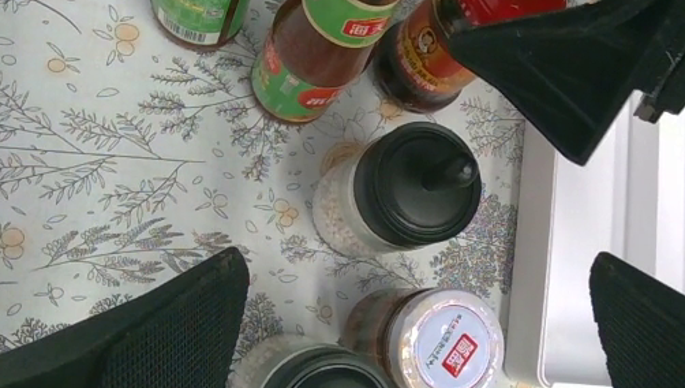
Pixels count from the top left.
Tell me which of pixel [633, 146] and pixel [169, 11] sits nearer to the lens.
Of the two, pixel [633, 146] and pixel [169, 11], the one nearest the camera is pixel [169, 11].

distance camera pixel [682, 276]
Pixel [682, 276] appears at a camera distance of 18.4 inches.

I want to know how far pixel [580, 21] is from the camera.
In camera coordinates, pixel [580, 21] has a depth of 7.7 inches.

Please tell me the depth of pixel [422, 64] as seen from the camera.
The z-distance from the camera to pixel [422, 64] is 13.4 inches.

Q: distance between pixel [37, 295] and pixel [422, 64]?
Pixel [422, 64] lies at a distance from pixel [37, 295] of about 9.5 inches.

How much is the distance from pixel [169, 11] to pixel [633, 146]?
Straight-line distance, pixel [169, 11] to pixel [633, 146]: 14.7 inches.

I'm wondering how far pixel [682, 276] is from pixel [580, 21].
Measured in 3D, the distance from pixel [580, 21] to pixel [682, 276] is 14.5 inches.

